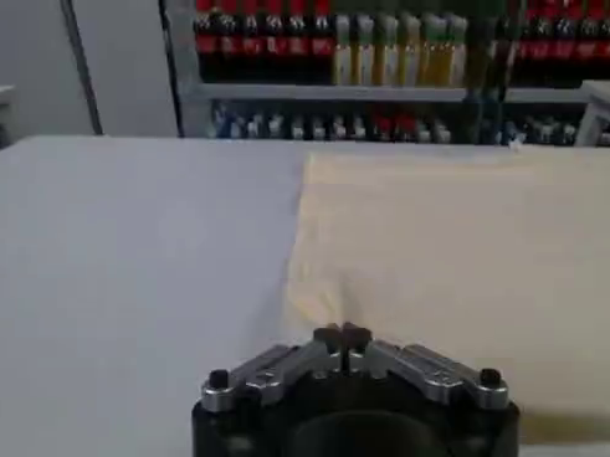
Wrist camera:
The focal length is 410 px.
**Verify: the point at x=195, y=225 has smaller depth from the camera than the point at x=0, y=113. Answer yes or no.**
yes

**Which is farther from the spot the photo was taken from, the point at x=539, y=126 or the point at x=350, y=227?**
point at x=539, y=126

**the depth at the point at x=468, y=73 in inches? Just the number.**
50.6

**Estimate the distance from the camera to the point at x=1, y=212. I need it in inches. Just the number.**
17.6

